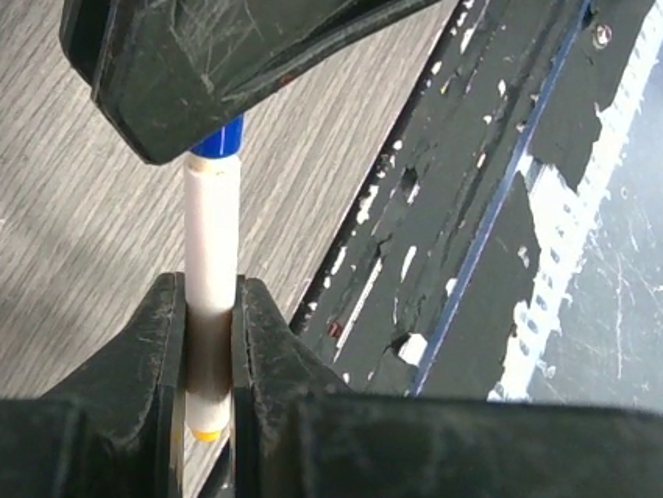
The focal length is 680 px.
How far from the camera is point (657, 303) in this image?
1.281 feet

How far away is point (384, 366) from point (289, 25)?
18.6 cm

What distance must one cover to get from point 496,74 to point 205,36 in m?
0.231

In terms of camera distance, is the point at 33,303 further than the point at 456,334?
No

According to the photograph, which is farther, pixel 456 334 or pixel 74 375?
pixel 456 334

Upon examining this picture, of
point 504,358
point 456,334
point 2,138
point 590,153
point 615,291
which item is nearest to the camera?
point 2,138

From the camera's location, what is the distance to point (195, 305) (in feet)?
0.376

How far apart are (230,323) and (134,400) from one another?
0.107ft

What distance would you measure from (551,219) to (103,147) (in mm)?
213

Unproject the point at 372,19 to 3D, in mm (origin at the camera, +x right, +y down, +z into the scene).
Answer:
(5, -29, 85)

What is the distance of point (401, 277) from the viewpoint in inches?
10.05

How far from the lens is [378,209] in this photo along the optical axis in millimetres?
245

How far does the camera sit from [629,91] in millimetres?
357

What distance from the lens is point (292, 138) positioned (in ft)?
0.709

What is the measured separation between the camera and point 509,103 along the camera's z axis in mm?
293

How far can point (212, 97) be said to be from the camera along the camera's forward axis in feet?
0.264

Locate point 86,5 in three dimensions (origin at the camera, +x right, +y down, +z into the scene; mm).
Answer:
(-28, -28, 73)

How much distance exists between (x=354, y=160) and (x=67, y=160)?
0.339ft

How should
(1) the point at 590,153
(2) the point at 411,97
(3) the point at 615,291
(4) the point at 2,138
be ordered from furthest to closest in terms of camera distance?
(3) the point at 615,291 → (1) the point at 590,153 → (2) the point at 411,97 → (4) the point at 2,138

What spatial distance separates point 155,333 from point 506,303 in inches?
8.61

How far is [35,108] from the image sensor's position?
158 millimetres

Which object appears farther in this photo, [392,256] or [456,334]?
[456,334]

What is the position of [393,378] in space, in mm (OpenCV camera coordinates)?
(21, 47, 255)
